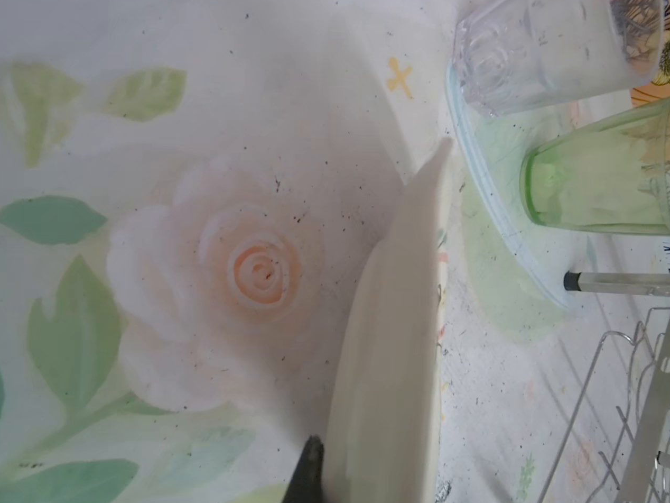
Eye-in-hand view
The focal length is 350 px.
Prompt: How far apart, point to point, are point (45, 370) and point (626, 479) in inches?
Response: 11.6 in

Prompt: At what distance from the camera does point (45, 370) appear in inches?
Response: 4.8 in

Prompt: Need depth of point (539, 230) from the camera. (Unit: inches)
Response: 11.6 in

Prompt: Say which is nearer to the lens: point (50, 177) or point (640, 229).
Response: point (50, 177)

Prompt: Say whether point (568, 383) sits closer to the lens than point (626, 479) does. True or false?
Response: false

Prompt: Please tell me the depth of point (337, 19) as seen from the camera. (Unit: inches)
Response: 7.3 in

